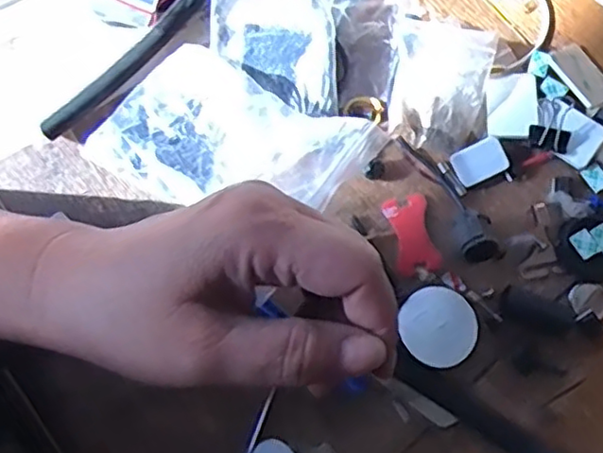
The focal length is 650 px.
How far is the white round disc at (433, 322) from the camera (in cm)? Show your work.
Endpoints: (438, 285), (438, 370)
Actual span ≈ 4.0 cm
Apparent span = 370 - 285 = 85 px
Distance = focal length × actual span / apparent span = 650 × 4.0 / 85 = 30.6 cm
